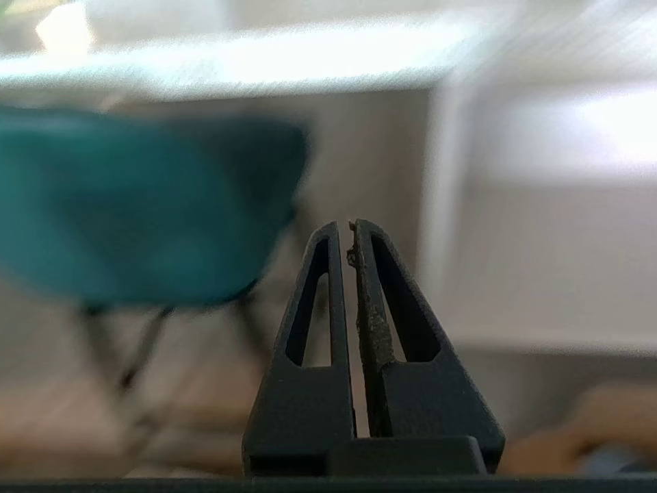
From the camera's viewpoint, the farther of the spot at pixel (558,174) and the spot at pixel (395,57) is the spot at pixel (558,174).
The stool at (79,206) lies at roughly 37.4cm from the camera.
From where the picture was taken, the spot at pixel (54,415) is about 102.9cm away.
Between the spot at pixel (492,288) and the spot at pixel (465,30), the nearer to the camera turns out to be the spot at pixel (465,30).
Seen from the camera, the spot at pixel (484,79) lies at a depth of 32.6cm.
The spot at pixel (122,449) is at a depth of 96.0cm.
